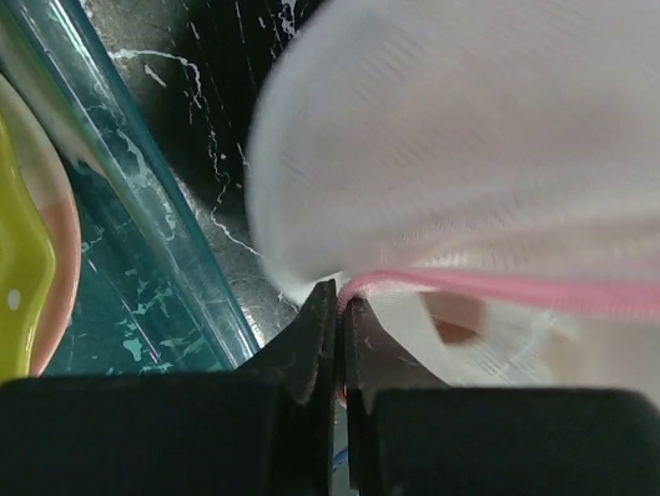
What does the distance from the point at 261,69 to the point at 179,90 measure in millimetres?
39

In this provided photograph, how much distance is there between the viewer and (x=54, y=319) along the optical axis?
0.633ft

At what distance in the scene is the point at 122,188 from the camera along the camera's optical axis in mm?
127

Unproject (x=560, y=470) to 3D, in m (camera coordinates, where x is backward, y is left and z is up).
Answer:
(-0.032, -0.015, -0.015)

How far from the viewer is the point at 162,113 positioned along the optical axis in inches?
8.04

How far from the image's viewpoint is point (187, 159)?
0.716ft

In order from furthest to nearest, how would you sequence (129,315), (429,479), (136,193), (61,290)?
(129,315), (61,290), (136,193), (429,479)

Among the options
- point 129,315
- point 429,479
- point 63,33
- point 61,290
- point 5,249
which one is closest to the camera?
point 429,479

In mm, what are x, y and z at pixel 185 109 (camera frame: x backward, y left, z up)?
(-208, 62, 59)

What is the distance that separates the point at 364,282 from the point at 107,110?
0.263 feet

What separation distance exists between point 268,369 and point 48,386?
0.05 meters

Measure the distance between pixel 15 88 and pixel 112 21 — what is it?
0.04 meters

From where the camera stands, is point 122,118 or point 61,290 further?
point 61,290

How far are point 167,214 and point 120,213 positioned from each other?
0.09 metres

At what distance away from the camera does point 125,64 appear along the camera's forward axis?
0.19 m

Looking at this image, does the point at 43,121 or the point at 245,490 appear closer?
the point at 245,490

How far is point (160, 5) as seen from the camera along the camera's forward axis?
0.19 meters

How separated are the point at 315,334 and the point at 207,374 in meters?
0.07

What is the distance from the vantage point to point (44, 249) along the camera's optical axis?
0.17 meters

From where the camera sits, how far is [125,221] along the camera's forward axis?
0.21 m

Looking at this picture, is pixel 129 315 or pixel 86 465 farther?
pixel 129 315

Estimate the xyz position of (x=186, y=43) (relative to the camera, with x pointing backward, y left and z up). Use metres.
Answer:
(-0.197, 0.059, 0.084)

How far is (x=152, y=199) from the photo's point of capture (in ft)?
0.43
